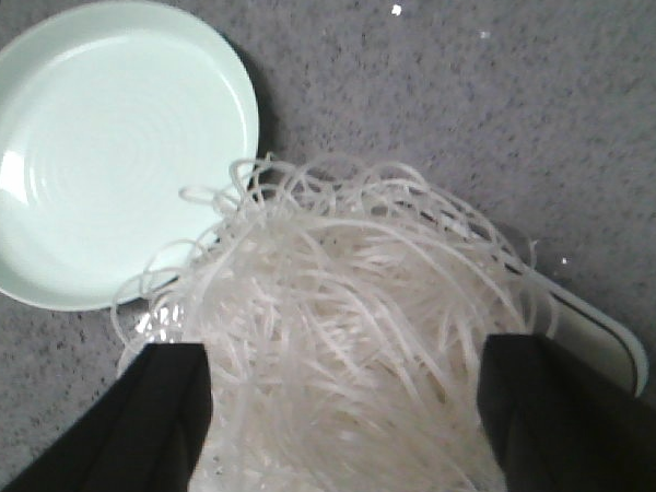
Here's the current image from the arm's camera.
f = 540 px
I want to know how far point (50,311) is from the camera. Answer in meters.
It's roughly 0.302 m from the lens.
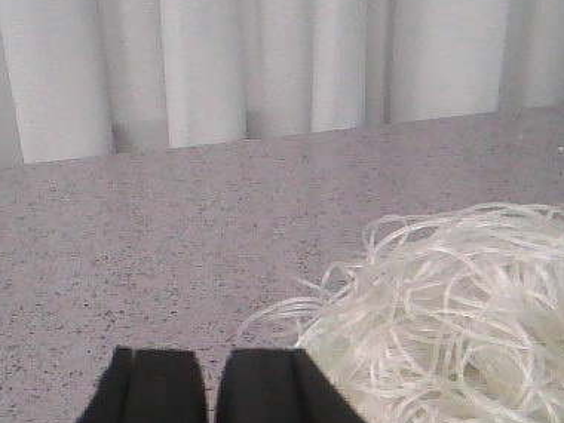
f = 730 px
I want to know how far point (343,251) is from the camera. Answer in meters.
It's roughly 0.481 m from the lens.
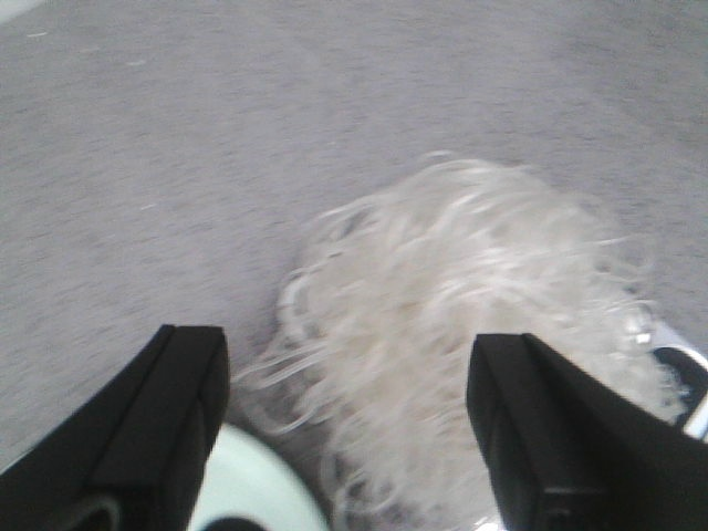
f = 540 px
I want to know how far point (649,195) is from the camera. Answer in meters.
It's roughly 0.357 m from the lens.
